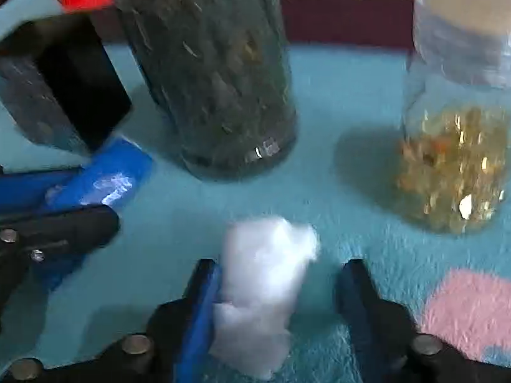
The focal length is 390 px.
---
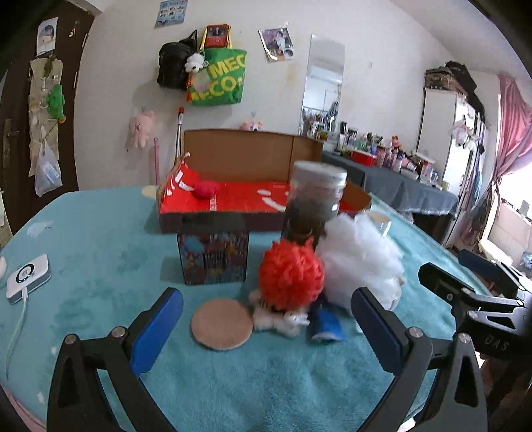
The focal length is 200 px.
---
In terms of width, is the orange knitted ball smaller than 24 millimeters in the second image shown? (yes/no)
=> No.
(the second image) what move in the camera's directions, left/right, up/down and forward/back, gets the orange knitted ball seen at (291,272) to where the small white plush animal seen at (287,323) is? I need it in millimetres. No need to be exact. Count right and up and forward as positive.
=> -1, -47, +11
